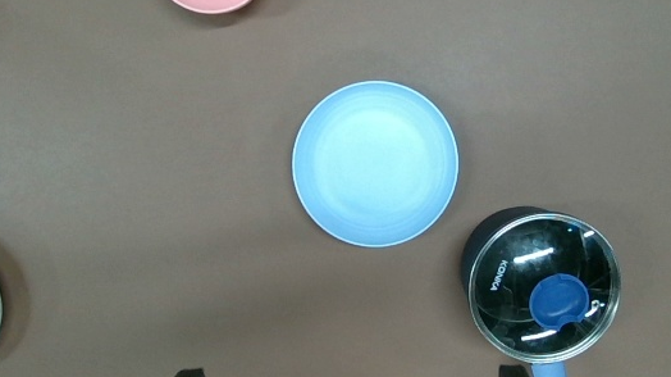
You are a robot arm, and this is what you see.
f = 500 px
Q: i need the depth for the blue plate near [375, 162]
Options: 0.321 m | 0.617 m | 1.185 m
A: 0.617 m
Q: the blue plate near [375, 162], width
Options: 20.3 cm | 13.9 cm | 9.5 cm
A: 20.3 cm
